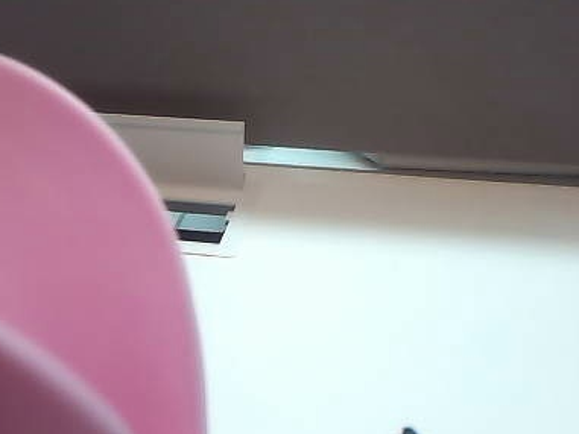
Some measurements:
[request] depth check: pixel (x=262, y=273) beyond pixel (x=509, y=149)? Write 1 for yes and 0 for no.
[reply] 0
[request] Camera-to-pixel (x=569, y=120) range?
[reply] 54.4 centimeters
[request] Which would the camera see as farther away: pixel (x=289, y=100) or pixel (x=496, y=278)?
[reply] Pixel (x=289, y=100)
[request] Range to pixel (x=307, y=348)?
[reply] 37.6 centimeters
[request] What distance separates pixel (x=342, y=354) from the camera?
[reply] 37.3 centimeters
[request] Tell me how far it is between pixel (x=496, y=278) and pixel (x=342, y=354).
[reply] 13.0 centimeters
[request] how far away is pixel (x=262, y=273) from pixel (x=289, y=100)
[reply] 17.3 centimeters
